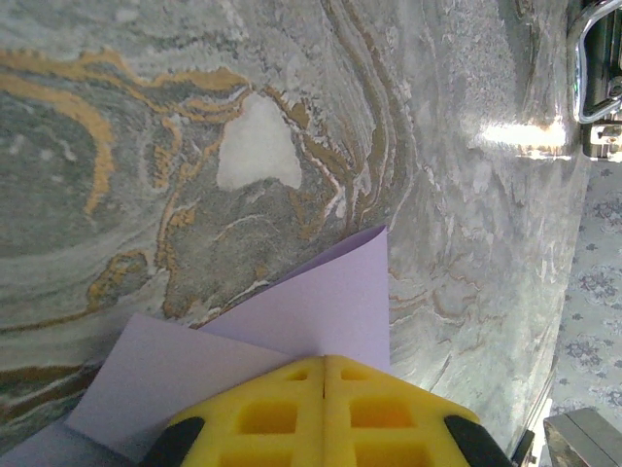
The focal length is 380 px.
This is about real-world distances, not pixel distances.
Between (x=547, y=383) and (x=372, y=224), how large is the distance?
60.0 cm

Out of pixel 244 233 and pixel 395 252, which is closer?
pixel 244 233

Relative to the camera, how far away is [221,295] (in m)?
0.07

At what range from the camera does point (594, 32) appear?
0.28m

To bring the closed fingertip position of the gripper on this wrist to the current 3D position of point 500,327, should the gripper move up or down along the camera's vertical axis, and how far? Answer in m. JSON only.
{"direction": "down", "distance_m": 0.028}

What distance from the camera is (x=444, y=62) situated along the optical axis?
125mm

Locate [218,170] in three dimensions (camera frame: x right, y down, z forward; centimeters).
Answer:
(-1.7, -1.1, 6.6)

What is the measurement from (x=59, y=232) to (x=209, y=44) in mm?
36

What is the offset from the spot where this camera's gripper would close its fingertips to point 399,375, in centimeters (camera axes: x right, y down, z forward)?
(3.0, 1.8, 4.9)

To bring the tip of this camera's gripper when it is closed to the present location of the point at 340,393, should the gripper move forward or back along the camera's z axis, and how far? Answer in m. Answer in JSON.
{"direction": "back", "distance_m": 0.022}

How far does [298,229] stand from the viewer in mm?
85

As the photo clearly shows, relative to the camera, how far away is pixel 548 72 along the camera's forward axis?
0.24 meters

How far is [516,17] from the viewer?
17.3 centimetres

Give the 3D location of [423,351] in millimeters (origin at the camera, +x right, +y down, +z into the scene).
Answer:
(44, 48, 155)

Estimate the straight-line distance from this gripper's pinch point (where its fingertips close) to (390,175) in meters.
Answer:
0.06

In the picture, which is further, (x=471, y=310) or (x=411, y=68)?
(x=471, y=310)

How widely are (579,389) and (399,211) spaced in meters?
0.70

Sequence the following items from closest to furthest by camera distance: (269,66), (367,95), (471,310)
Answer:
(269,66) → (367,95) → (471,310)

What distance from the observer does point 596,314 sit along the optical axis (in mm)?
601

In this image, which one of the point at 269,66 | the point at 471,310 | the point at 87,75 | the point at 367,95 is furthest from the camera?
the point at 471,310

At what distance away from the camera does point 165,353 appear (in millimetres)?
63

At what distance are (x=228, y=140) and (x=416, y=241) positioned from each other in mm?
85

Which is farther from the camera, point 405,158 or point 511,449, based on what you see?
point 511,449

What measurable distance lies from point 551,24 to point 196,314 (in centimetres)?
26.2

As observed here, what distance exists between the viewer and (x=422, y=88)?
0.382 ft

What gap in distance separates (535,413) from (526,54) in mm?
488

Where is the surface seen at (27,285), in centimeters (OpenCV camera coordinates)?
(-3.6, 0.6, 4.8)
